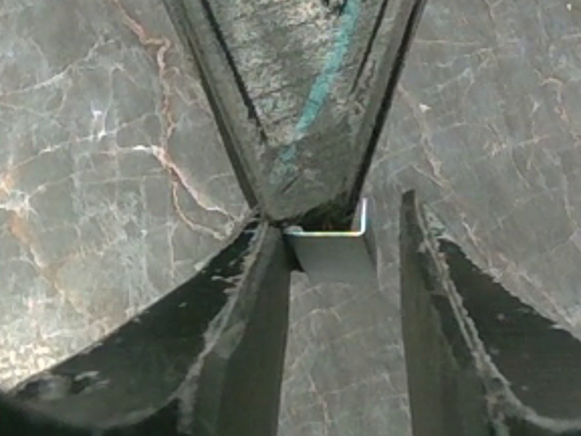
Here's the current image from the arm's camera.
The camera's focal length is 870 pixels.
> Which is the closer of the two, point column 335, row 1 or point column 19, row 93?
point column 335, row 1
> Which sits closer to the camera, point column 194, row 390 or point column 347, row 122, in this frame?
point column 194, row 390
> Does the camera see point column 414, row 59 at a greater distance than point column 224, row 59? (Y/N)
Y
